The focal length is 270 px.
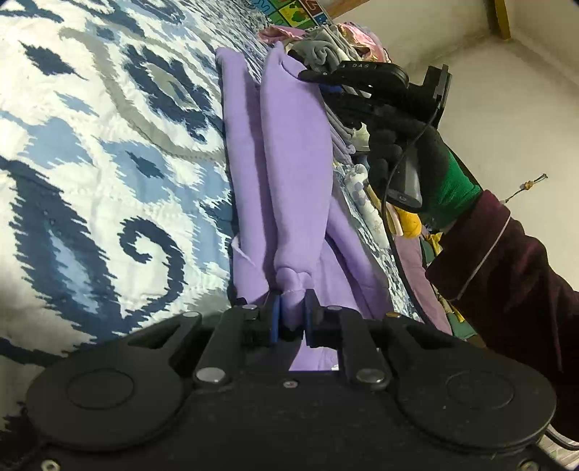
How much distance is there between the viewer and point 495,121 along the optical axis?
1.230 m

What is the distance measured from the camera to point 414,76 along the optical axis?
169.4 cm

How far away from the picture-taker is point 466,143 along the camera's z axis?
1.312 metres

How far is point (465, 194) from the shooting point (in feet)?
0.780

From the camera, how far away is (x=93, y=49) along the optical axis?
10.3 cm

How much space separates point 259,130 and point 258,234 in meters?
0.104

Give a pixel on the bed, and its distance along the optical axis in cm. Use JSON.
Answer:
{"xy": [108, 144], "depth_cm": 10.0}

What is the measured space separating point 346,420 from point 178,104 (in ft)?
0.664

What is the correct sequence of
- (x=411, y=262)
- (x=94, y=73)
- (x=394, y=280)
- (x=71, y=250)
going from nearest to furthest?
(x=71, y=250) < (x=94, y=73) < (x=394, y=280) < (x=411, y=262)

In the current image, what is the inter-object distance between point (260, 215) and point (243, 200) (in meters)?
0.015

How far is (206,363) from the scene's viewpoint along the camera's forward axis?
0.063 m

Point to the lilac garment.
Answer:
(293, 155)

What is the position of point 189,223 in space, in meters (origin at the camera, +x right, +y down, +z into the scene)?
(-0.052, -0.005, 0.132)

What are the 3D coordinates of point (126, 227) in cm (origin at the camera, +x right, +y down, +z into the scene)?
(-6.7, -0.2, 9.5)

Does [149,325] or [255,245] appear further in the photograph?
[255,245]

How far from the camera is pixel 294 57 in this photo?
472 mm

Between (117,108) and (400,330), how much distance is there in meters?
0.166

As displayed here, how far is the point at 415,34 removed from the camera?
1.461 meters

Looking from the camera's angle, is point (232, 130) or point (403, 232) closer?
point (232, 130)
